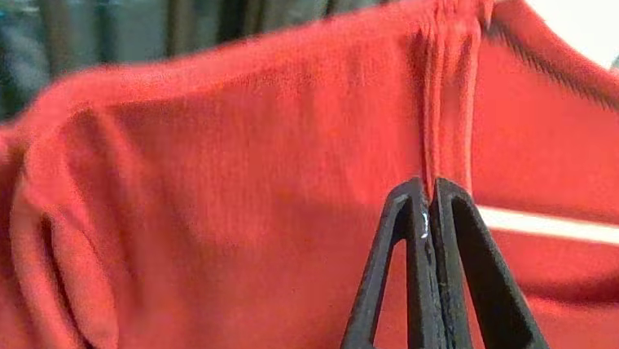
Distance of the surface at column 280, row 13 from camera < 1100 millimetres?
Yes
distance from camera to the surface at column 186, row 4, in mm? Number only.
634
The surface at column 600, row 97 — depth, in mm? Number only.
187
